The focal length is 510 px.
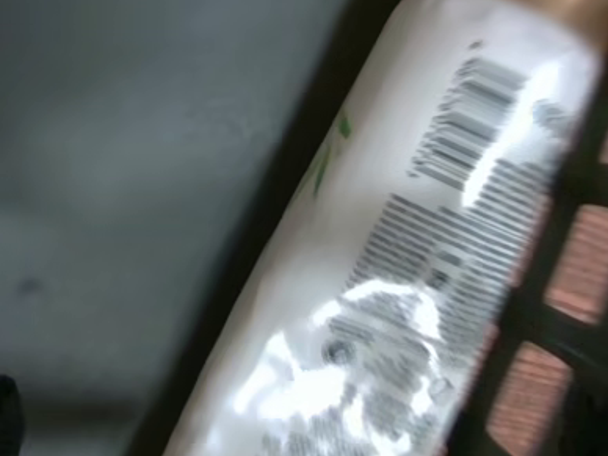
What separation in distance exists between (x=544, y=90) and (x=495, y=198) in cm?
2.6

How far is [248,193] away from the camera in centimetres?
14.6

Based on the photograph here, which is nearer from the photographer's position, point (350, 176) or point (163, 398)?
point (350, 176)

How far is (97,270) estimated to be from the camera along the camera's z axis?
14.0cm

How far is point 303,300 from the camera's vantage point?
0.122 metres

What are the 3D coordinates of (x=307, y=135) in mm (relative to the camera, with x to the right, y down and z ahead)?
(1, -27, 146)

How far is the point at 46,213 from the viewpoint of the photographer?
0.133m

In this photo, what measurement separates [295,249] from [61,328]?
0.073 meters

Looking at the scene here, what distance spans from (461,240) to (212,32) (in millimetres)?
83

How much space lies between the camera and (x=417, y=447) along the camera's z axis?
0.135m

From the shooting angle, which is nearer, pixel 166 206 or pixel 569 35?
pixel 569 35

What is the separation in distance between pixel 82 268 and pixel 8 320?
25 mm

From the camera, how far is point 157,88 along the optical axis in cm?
13.4

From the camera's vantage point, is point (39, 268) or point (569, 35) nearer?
point (569, 35)

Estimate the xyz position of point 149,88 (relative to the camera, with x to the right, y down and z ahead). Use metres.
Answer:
(-0.041, -0.037, 0.133)

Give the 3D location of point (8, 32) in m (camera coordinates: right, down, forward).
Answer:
(-0.073, -0.049, 0.122)

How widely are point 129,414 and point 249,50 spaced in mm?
112

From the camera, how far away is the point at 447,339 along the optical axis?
0.128m

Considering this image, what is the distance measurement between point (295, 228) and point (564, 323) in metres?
0.067

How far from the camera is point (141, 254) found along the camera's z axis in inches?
5.60

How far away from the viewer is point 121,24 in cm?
12.8
